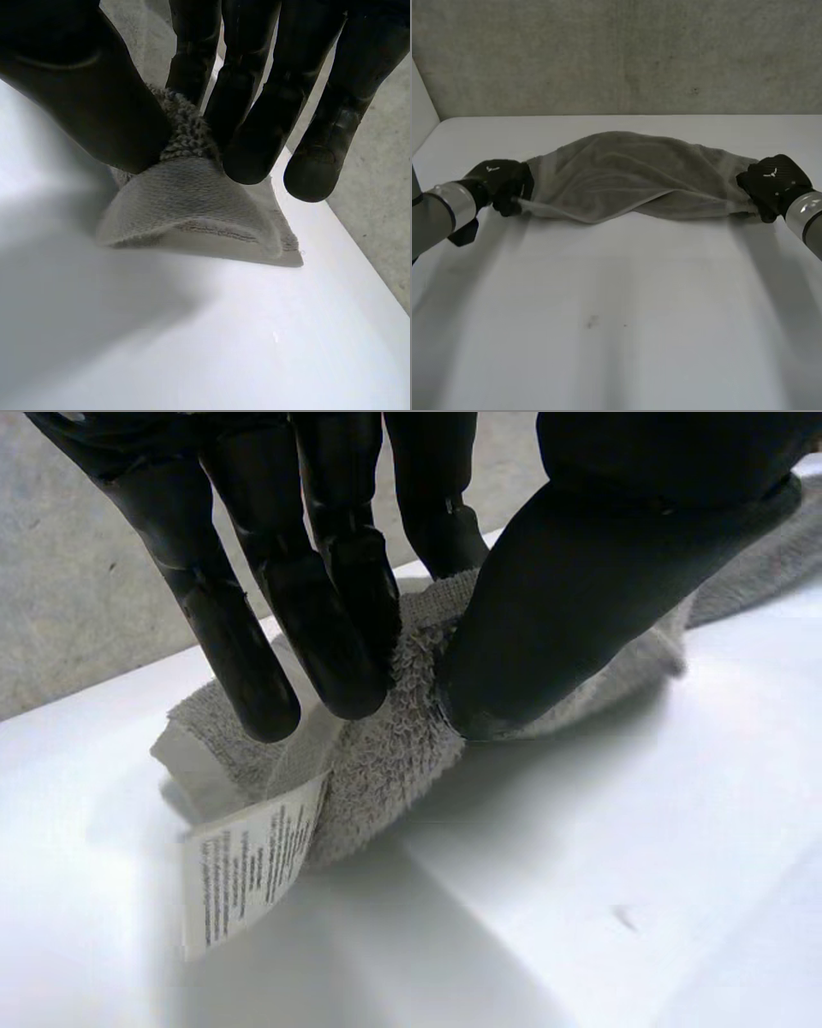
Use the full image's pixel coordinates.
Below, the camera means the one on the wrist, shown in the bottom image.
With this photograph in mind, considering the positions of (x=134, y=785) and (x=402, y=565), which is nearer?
(x=134, y=785)

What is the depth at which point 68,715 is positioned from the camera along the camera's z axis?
44.7cm

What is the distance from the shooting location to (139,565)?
1.654 feet

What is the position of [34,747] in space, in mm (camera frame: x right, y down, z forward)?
(-304, 19, 402)

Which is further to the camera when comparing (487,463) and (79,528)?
(487,463)

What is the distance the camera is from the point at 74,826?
0.940 feet

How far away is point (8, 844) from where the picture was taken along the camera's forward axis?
28.4 cm

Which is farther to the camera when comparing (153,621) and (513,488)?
(513,488)

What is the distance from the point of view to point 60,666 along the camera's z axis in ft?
1.62

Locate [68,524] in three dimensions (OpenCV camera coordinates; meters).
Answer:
(-0.320, -0.187, 0.465)

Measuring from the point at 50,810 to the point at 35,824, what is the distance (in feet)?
0.04

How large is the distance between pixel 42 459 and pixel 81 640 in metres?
0.16

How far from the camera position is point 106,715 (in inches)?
16.76

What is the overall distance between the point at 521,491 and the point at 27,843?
0.72m

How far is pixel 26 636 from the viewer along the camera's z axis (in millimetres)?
473

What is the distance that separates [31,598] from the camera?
1.530ft
